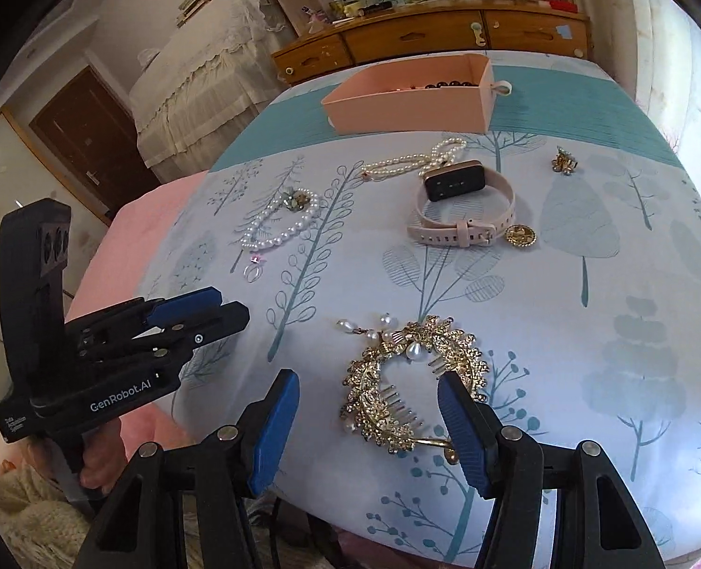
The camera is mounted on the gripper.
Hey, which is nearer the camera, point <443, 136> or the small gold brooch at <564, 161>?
The small gold brooch at <564, 161>
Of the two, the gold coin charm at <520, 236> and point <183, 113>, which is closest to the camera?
The gold coin charm at <520, 236>
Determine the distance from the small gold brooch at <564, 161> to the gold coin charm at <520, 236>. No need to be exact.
Approx. 9 centimetres
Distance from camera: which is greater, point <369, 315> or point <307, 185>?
Point <307, 185>
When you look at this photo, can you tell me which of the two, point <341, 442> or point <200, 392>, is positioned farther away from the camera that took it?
Point <200, 392>
